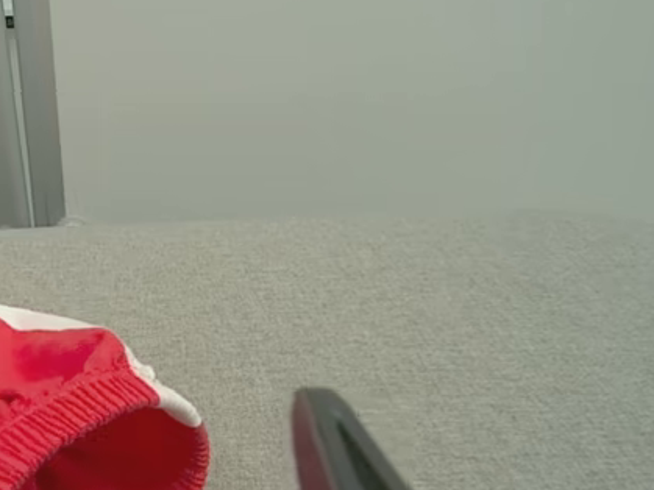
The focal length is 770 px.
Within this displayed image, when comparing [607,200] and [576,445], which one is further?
[607,200]

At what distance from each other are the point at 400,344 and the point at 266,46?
433 millimetres

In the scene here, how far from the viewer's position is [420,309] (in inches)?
14.54

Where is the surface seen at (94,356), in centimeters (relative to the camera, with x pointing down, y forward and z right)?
(3.0, 20.7, -6.3)

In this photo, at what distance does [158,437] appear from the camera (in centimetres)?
21.3

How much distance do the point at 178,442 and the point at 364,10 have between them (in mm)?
564

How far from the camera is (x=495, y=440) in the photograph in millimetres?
286

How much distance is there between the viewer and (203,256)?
0.402 metres

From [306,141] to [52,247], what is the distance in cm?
38.5

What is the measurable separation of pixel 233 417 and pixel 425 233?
0.213m

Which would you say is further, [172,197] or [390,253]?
[172,197]

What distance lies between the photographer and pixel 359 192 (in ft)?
2.580

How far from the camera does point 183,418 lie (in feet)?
0.679

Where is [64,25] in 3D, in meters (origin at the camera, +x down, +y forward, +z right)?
(-0.191, 0.657, -0.221)

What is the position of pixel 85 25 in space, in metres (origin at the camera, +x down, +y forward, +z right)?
(-0.190, 0.661, -0.204)

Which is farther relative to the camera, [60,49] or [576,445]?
[60,49]

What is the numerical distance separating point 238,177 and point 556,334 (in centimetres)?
43.9

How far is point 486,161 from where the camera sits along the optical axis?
801 millimetres

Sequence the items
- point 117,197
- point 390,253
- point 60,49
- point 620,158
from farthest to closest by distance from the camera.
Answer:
point 620,158 > point 117,197 > point 60,49 > point 390,253

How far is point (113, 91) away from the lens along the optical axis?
27.14 inches

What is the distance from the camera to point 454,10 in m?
0.731

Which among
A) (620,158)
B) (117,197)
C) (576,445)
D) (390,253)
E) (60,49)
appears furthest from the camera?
(620,158)

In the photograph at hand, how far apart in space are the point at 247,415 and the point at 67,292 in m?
0.122
